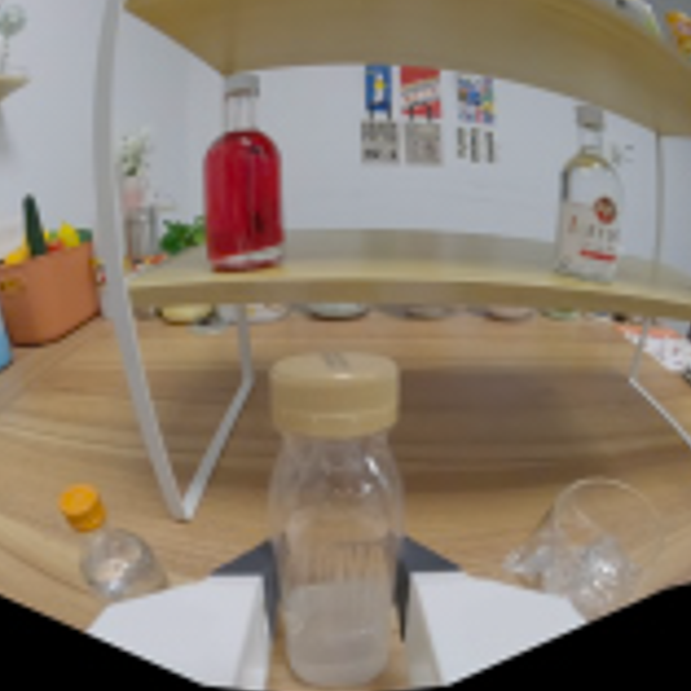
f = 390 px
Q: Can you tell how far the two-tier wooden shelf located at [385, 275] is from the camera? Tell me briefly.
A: That's 160mm.
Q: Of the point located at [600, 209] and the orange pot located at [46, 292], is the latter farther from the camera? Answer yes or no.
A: yes
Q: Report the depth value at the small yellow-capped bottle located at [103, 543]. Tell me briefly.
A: It's about 119mm away.
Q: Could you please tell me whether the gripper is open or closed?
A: The gripper's jaws are apart, with a clear bottle between them.
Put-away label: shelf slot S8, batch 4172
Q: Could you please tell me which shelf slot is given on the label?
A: Shelf slot S8
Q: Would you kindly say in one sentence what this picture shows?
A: It shows a gripper at a clear, beige-capped bottle in front of a shelf with two bottles on it, with other items on the wooden table around it.
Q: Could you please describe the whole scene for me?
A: A gripper with white jaws is at a clear bottle with a beige cap, above a wood-grain table. Behind it is a shelf with pale boards and a white frame, holding a bottle of red liquid and a clear bottle with a label. A small orange-capped bottle and a clear cup lie on the table, and posters hang on the white wall behind.
